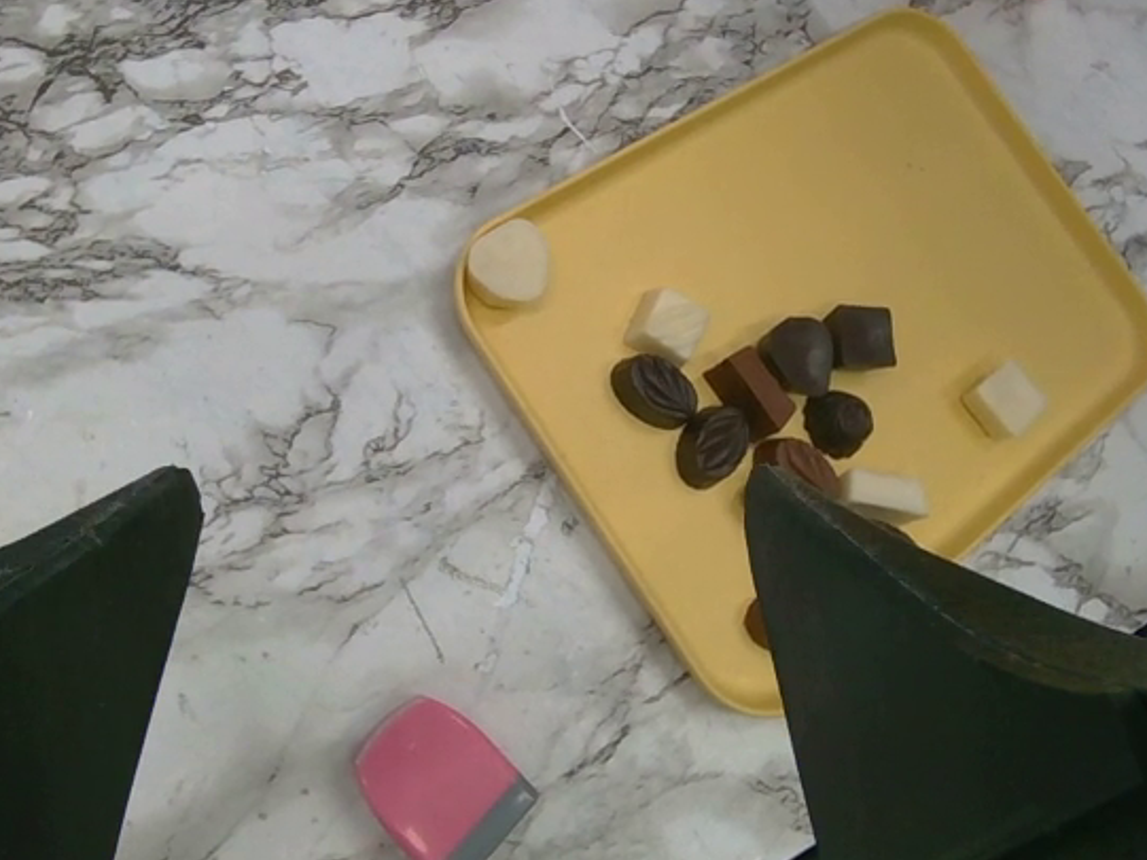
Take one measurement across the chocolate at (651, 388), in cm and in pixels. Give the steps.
True span ~ 3.3 cm
Endpoints: (623, 360), (683, 420)
Apparent span = sqrt((683 - 623)**2 + (420 - 360)**2) = 85 px
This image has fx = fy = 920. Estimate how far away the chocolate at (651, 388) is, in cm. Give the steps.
Distance = focal length * true span / apparent span = 920 * 3.3 / 85 = 35.7 cm
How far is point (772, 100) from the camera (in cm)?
42.8
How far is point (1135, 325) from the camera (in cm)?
44.9
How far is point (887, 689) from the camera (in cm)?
9.5
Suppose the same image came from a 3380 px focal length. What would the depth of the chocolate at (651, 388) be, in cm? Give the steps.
Distance = focal length * true span / apparent span = 3380 * 3.3 / 85 = 131.2 cm
